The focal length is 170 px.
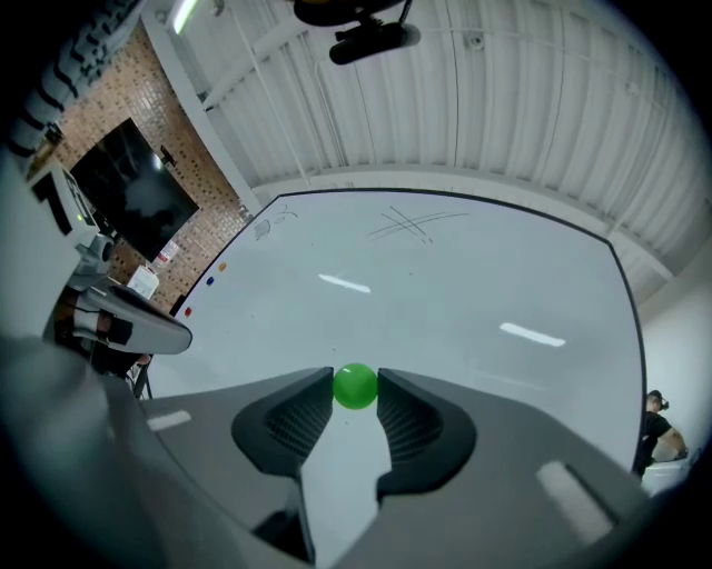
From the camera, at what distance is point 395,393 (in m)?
0.085

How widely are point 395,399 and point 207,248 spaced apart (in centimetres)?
359.7

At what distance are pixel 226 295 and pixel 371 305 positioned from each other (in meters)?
0.386

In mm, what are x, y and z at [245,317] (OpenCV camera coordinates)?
(-237, 77, 318)

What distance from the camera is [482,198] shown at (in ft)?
1.202

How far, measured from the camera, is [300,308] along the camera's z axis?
0.973 feet

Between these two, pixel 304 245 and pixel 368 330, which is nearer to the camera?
pixel 368 330

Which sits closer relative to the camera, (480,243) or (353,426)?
(353,426)

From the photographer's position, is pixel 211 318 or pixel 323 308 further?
pixel 211 318

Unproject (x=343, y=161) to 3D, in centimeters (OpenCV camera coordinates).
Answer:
(-17.9, -166.8, 204.1)

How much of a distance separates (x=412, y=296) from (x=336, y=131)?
243.7cm

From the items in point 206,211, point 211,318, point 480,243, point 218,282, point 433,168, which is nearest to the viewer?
point 480,243

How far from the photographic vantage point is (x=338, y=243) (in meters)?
0.378

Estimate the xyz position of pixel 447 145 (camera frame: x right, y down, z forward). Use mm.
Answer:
(939, -1402, 1311)

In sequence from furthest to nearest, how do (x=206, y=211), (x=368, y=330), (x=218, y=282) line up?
(x=206, y=211), (x=218, y=282), (x=368, y=330)

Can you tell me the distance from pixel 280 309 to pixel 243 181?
3.561 metres

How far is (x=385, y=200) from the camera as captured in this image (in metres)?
0.447

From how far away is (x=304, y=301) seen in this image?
11.94 inches

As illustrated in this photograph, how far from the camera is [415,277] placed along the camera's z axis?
278 millimetres

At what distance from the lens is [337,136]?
175.7 centimetres

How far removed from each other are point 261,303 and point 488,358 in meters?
0.407

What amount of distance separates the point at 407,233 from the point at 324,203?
1.054 feet

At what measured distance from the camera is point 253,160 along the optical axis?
237.3 cm
